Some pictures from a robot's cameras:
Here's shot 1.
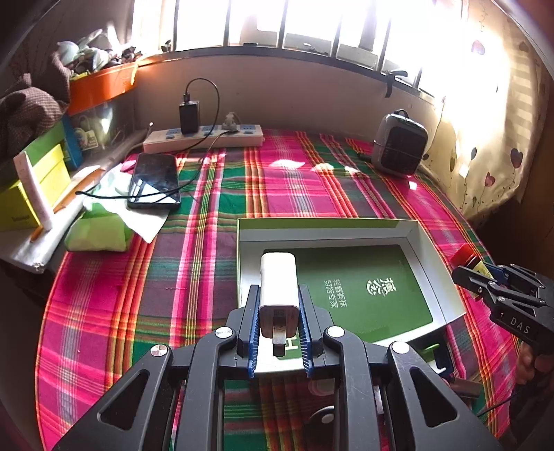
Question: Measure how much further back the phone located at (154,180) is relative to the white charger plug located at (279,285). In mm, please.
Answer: 165

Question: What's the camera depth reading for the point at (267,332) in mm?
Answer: 99

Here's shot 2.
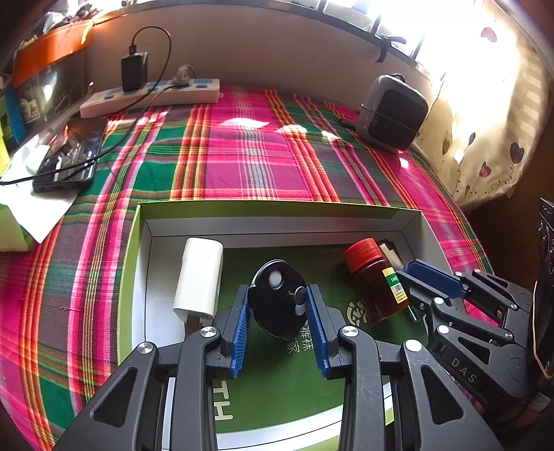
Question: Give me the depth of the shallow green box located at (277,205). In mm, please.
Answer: 138

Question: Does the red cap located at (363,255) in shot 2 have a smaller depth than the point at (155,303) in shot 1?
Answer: Yes.

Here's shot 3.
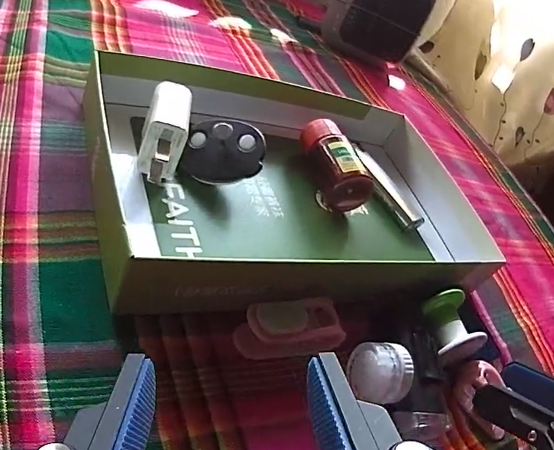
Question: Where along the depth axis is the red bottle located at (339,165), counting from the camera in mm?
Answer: 266

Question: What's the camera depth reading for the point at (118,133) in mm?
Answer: 239

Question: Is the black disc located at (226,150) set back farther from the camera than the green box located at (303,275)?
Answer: Yes.

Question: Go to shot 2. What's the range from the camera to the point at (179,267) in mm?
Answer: 129

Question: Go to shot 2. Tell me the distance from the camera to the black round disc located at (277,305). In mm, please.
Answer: 109

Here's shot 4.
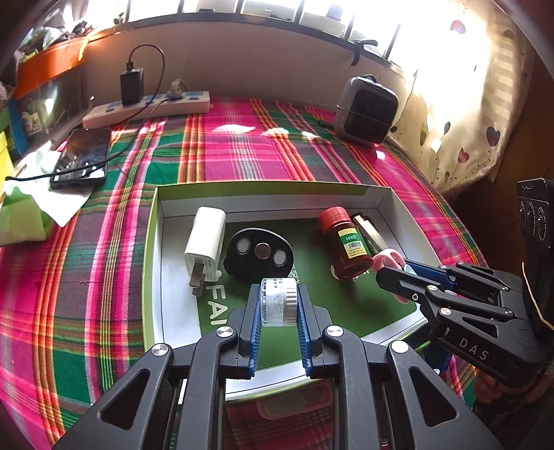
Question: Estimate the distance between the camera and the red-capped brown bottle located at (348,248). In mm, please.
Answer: 154

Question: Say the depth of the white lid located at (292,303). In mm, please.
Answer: 103

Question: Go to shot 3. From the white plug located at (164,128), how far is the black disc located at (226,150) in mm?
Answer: 40

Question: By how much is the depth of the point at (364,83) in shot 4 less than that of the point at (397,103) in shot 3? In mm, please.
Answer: 197

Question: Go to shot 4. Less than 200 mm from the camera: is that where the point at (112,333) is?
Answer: Yes.

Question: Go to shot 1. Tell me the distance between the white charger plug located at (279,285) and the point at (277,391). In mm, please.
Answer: 107

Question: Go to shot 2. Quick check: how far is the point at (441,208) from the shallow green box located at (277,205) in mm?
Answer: 314

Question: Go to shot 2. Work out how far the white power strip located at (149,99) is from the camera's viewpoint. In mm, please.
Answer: 240

